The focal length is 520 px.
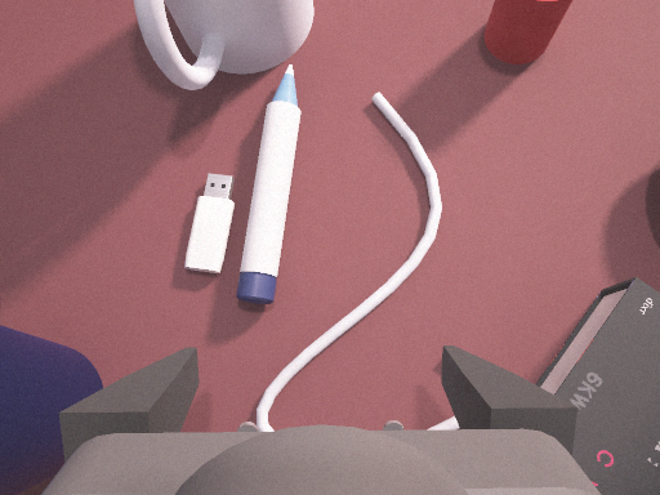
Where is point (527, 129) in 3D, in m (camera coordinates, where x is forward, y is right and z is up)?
(0.248, 0.094, 0.056)

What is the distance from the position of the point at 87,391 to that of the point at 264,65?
0.171 metres

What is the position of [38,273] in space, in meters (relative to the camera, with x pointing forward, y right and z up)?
(0.247, -0.138, -0.013)

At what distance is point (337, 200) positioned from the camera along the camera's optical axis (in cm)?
24.6

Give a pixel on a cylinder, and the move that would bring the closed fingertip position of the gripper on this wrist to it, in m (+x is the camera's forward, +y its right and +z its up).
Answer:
[522,29], offset (0.053, 0.089, 0.137)

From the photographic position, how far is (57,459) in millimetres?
197

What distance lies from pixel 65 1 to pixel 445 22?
0.670 ft

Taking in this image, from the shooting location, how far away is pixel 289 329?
233mm

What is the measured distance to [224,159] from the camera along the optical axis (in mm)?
255

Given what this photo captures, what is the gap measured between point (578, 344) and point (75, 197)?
0.238 metres

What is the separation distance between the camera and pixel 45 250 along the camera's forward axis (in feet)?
0.819

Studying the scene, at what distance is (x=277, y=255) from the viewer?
23.0cm

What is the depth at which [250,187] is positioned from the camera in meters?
0.250

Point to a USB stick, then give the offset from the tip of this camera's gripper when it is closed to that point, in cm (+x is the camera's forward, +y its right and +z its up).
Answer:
(212, 226), offset (6.0, -5.1, 5.0)

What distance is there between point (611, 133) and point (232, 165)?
18.0cm

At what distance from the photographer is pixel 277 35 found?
0.807 ft

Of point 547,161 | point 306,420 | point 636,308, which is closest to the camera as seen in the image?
point 636,308

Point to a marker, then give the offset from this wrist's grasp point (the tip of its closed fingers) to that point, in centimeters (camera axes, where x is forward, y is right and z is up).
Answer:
[270, 196], offset (5.3, -2.3, 6.3)

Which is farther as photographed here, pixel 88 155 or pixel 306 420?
pixel 88 155
